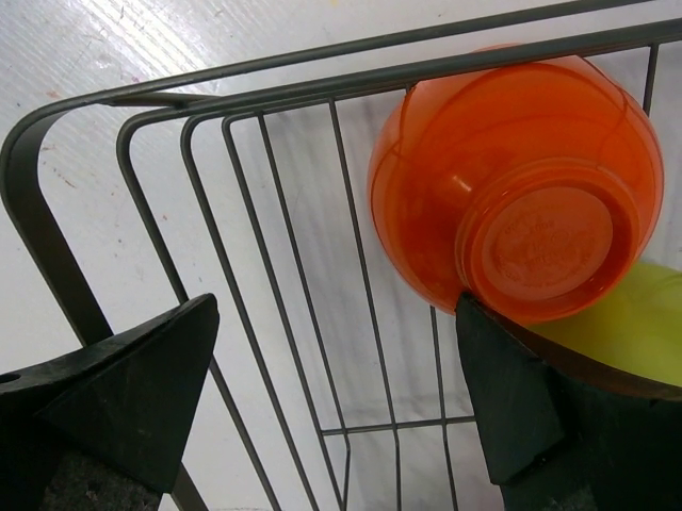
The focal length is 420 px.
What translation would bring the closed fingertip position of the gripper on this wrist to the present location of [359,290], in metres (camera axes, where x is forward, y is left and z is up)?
(0.080, -0.011, -0.002)

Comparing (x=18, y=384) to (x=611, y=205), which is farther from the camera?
(x=611, y=205)

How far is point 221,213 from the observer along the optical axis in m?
0.213

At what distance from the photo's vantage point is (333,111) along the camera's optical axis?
185 mm

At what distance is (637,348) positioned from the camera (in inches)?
6.31

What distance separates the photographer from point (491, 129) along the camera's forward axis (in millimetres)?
118

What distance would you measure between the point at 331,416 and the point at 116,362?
0.702 feet

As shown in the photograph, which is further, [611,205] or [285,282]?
[285,282]

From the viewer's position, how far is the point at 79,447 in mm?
75

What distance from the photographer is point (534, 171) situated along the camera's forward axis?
0.113 meters

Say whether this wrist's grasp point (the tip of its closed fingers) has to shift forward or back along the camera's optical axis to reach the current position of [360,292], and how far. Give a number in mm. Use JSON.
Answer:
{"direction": "forward", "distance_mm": 81}

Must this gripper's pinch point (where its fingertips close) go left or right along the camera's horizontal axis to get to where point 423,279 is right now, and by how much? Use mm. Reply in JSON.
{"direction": "right", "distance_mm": 31}

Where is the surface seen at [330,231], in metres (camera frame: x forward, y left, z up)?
(0.214, 0.009, 0.011)

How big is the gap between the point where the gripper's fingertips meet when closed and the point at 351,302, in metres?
0.085

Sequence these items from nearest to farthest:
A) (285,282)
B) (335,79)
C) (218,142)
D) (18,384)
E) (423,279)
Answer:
(18,384) → (335,79) → (423,279) → (218,142) → (285,282)

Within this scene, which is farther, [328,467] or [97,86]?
[328,467]

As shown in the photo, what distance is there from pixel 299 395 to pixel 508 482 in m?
0.189

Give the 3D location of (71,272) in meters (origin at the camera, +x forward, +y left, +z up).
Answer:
(0.105, 0.070, -0.005)

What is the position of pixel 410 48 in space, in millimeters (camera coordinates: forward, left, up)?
(174, -26, 86)

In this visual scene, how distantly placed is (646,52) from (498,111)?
104mm

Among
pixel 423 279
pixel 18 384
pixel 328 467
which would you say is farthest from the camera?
pixel 328 467

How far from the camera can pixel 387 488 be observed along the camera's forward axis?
1.021 ft

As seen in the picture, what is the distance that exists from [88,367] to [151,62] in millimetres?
149

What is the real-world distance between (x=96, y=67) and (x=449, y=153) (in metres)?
0.163

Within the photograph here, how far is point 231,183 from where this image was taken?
20.6 centimetres

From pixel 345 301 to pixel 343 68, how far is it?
12.0 cm

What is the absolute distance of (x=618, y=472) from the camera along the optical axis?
0.061m
